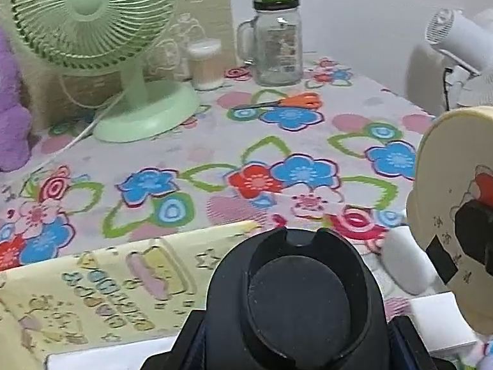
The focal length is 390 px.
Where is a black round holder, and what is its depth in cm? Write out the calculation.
Position in the image: (297, 330)
Endpoints: (205, 346), (388, 346)
Span in the image = 388 - 205 = 183 px
Physical span ≈ 5.0 cm
Distance from the camera = focal length × physical span / span in the image = 390 × 5.0 / 183 = 10.7 cm
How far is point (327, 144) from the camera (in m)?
0.465
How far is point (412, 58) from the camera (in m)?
0.885
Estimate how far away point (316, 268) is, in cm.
11.4
